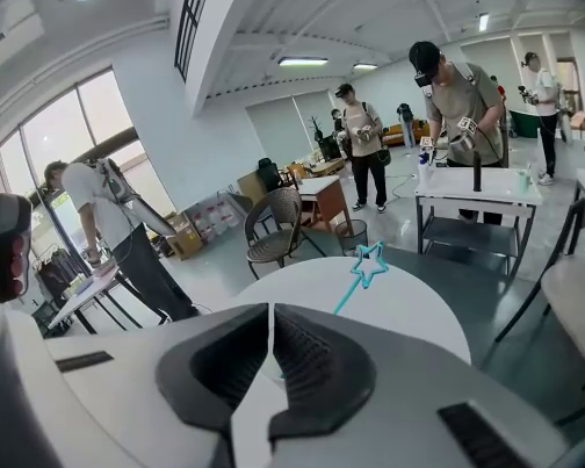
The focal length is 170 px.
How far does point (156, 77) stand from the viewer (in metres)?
2.19

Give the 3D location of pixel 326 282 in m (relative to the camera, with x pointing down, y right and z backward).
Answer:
(0.119, 0.084, -0.422)

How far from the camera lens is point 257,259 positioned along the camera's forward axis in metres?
1.16

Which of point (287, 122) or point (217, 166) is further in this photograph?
point (287, 122)

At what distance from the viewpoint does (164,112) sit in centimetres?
256.1

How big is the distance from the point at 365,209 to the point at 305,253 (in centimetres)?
140.9

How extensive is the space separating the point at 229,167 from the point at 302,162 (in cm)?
211.9

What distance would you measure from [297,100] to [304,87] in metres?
0.49

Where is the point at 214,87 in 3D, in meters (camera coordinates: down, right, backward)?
(-2.944, -1.532, -2.611)

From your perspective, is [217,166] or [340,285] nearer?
[340,285]

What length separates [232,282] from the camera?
1.94 m

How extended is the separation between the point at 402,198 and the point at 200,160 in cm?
390.9

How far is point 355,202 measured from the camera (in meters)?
2.90

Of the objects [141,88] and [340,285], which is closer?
[340,285]

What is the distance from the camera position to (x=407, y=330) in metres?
0.27

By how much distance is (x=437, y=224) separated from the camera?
1119 millimetres

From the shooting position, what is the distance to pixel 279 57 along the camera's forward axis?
7.469 ft

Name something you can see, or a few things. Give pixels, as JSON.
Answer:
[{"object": "star stick", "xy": [367, 267]}]
